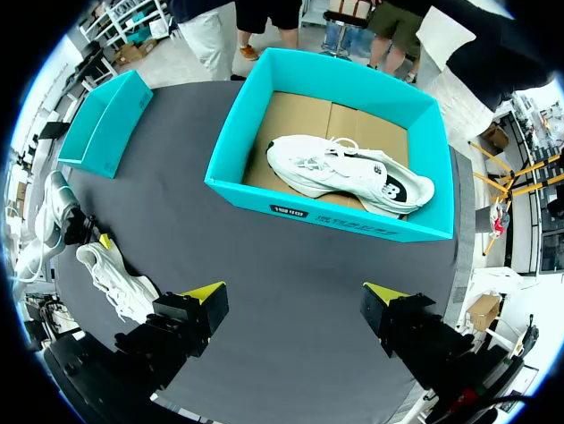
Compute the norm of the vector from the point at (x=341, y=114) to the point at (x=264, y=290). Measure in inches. 16 in
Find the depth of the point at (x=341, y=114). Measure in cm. 38 cm
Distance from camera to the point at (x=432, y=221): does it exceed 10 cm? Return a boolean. true
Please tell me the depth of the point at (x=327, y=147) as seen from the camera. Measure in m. 0.27 m
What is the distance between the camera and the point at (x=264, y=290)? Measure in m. 0.33 m
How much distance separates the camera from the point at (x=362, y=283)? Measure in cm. 33 cm
